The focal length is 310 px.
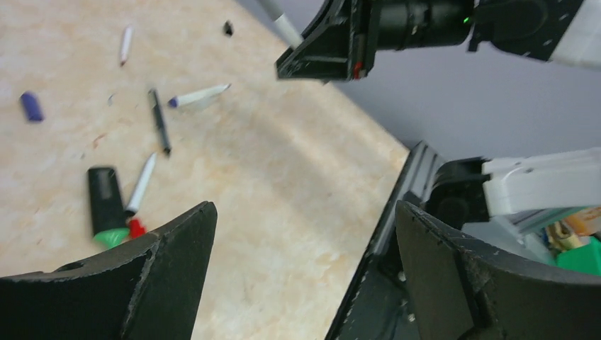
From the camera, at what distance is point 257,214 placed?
368mm

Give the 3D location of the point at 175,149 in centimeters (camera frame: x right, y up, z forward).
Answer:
(-15.5, 2.4, 36.4)

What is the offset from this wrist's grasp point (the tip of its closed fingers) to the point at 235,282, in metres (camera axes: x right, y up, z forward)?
(-0.070, -0.093, 0.157)

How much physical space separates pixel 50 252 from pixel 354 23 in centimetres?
33.1

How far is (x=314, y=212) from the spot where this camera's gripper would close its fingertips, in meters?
0.27

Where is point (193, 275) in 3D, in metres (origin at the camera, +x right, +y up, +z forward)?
(-0.043, -0.040, 0.117)

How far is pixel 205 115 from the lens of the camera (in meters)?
0.42

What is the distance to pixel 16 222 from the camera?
0.24 meters

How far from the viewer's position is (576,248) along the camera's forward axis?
654mm

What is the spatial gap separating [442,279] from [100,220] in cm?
27.7

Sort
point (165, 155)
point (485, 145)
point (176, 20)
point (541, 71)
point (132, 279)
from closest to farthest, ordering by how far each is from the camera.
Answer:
point (132, 279), point (165, 155), point (176, 20), point (541, 71), point (485, 145)

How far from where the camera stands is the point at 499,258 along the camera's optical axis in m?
0.08

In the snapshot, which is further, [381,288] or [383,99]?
[383,99]

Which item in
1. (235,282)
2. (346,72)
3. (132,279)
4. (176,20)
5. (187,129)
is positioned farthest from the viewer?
(176,20)

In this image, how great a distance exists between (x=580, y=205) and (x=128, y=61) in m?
0.57

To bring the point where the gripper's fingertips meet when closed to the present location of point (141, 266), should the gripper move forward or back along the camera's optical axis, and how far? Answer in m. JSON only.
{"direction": "back", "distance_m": 0.069}

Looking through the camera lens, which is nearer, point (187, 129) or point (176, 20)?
point (187, 129)

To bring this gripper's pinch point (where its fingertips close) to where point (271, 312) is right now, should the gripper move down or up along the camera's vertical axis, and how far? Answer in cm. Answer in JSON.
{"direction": "down", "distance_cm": 12.4}

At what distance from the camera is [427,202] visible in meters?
0.41

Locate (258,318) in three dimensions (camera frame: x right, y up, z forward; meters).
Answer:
(-0.046, -0.144, 0.296)

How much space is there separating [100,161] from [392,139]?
0.53 metres

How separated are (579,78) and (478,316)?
676 mm

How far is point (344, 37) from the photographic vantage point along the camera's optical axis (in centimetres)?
30.9

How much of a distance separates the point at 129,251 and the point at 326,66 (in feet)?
0.95

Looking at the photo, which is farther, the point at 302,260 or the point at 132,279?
the point at 302,260

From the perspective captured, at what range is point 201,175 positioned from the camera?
0.36m

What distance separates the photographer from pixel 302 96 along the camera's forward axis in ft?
1.91
